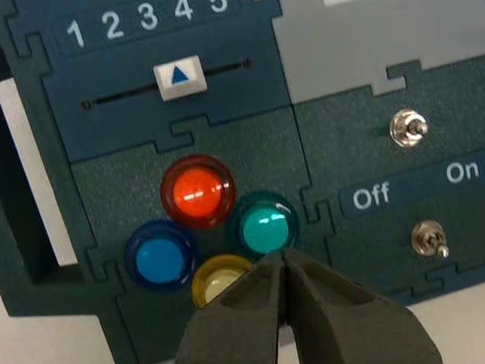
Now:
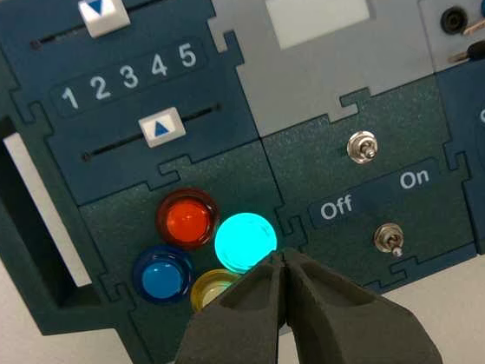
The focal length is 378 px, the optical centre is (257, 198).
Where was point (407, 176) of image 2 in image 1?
[454, 168]
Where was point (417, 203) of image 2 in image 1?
[463, 201]
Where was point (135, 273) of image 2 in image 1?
[129, 250]
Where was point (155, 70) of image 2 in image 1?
[179, 12]
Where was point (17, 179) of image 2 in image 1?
[3, 129]
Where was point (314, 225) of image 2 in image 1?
[344, 214]
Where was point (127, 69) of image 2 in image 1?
[146, 7]
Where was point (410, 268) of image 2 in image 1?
[449, 276]
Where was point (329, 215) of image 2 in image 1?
[362, 204]
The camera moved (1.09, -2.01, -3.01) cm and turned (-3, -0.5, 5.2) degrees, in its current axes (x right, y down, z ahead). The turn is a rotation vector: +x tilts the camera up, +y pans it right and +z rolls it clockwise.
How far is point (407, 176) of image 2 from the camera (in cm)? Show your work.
In image 1: (454, 168)
Lens distortion: small
With the camera's turn undone = (454, 168) rotated by (3, 0.5, -5.2) degrees = (455, 130)
Disparity in x = 455 - 407 = 48 px
Pixels from centre = 455 - 257 = 198 px
Depth = (focal length * move right - pixels from centre * move ahead) / disparity = (378 * 1.09 - 198 * (-3.01)) / 48 = (412.02 - (-595.98)) / 48 = 1008 / 48 = 21.0 cm
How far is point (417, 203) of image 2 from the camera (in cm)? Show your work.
In image 1: (463, 201)
Lens distortion: small
With the camera's turn undone = (463, 201) rotated by (3, 0.5, -5.2) degrees = (466, 162)
Disparity in x = 466 - 417 = 49 px
Pixels from centre = 466 - 257 = 209 px
Depth = (focal length * move right - pixels from centre * move ahead) / disparity = (378 * 1.09 - 209 * (-3.01)) / 49 = (412.02 - (-629.09)) / 49 = 1041.11 / 49 = 21.2 cm
